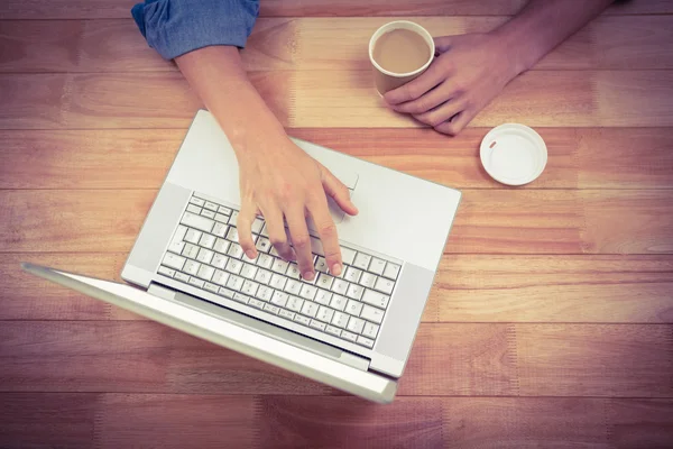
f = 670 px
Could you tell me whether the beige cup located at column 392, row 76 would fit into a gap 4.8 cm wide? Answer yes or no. no
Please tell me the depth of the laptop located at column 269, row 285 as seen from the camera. 80.5 cm
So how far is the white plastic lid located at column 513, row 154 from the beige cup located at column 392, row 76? 19.9 cm
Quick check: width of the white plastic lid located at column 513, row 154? 8.7 cm
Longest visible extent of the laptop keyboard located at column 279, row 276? 27.0 cm
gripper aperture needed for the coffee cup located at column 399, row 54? 7.9 cm
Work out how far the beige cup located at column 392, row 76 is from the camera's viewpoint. 82.4 cm
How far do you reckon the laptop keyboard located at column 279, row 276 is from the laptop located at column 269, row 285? 1.6 cm
